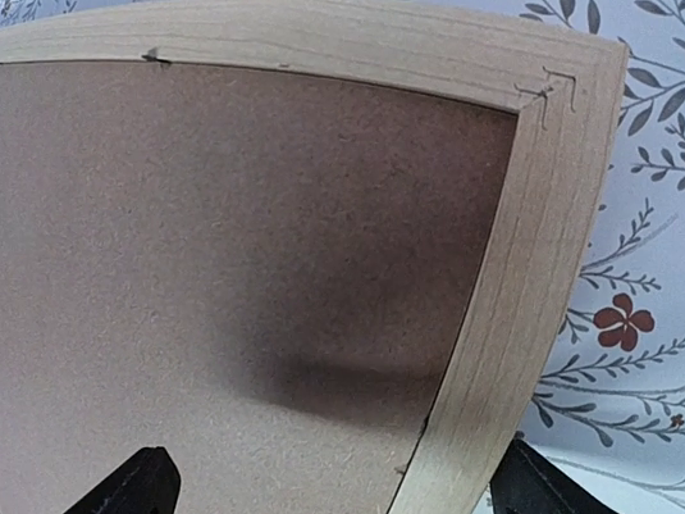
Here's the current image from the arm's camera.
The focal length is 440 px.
What's the approach-axis offset to the brown rectangular backing board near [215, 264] from the fingertips? Answer: I'd say 4.4 cm.
Check whether the brown rectangular backing board lies right of the TCP. Answer: no
In image space from the wrist cam, does the gripper go up or down toward the brown rectangular backing board? Answer: It's up.
